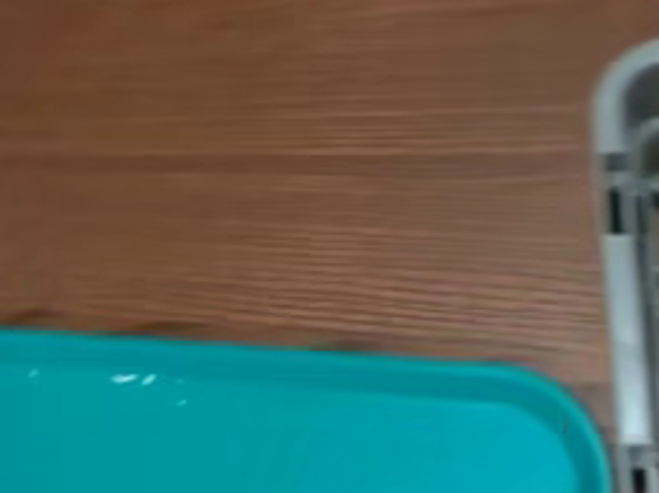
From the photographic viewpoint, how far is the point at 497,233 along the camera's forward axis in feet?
1.270

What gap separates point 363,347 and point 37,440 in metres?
0.178

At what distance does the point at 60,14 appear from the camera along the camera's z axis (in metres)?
0.540

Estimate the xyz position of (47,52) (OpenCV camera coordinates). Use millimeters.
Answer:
(-174, -121, 533)

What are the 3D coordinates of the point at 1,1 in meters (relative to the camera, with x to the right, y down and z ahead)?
(-0.215, -0.162, 0.564)

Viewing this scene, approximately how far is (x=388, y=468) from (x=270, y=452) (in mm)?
58

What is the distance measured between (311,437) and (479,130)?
6.57 inches

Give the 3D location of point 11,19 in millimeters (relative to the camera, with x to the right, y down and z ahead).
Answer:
(-205, -148, 555)

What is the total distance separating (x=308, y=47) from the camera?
0.461 m

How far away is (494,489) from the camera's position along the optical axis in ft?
1.140

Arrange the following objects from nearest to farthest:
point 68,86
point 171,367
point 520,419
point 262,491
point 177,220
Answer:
point 520,419, point 262,491, point 171,367, point 177,220, point 68,86

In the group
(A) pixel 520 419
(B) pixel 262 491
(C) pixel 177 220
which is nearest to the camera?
(A) pixel 520 419

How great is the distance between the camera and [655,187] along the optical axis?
0.344 metres

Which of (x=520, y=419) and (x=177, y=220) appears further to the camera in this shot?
(x=177, y=220)

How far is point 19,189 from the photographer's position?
50.3cm

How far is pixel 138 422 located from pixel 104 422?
0.019 metres

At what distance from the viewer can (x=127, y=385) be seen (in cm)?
42.9

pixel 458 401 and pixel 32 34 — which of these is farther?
pixel 32 34

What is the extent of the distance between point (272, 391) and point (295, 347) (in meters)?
0.023

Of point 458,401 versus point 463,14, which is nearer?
point 458,401

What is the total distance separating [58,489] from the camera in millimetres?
424

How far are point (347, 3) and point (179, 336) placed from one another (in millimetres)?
201

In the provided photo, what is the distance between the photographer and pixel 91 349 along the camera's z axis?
43.6cm
